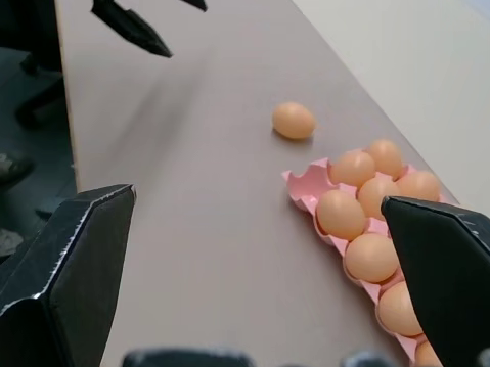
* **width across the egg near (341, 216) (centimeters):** 4.4
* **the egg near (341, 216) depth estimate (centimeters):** 34.5
